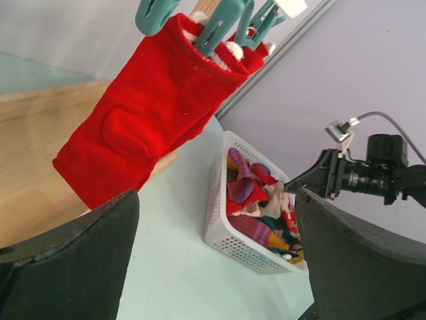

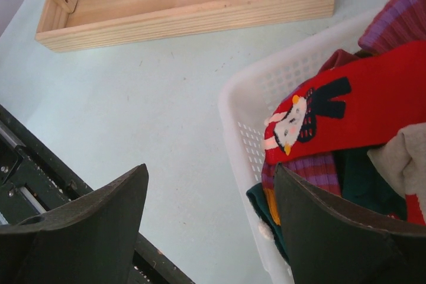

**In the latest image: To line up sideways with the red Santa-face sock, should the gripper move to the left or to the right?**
right

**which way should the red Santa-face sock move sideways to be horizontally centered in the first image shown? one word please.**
right

